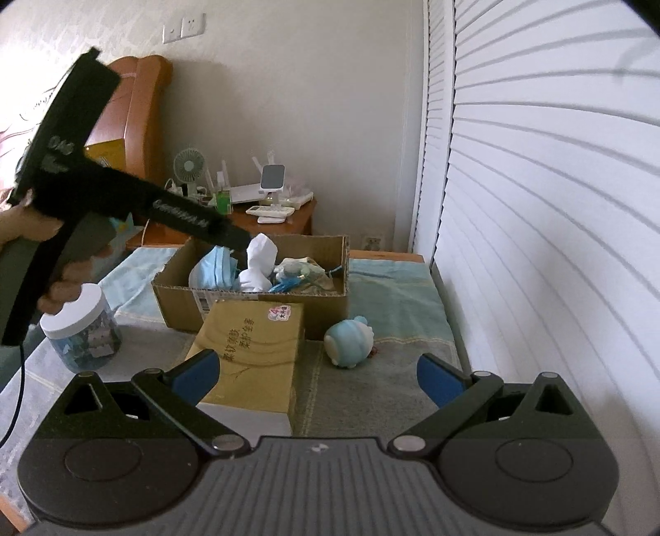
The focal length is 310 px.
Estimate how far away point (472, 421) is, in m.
0.063
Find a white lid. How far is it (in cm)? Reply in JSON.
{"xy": [74, 313], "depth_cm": 27.0}
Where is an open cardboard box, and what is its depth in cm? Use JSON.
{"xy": [324, 311], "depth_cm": 31.4}
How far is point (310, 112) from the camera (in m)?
0.881
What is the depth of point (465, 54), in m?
0.305
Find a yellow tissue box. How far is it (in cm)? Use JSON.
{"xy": [255, 350], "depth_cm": 24.6}
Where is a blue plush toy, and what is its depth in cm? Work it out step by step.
Pixel: (351, 342)
Edges: (328, 355), (372, 329)
Apparent span = sqrt((372 - 328)^2 + (355 - 329)^2) = 51 px
Physical span ≈ 5.1 cm
Depth = focal length * physical span / apparent span = 310 * 5.1 / 51 = 31.0 cm
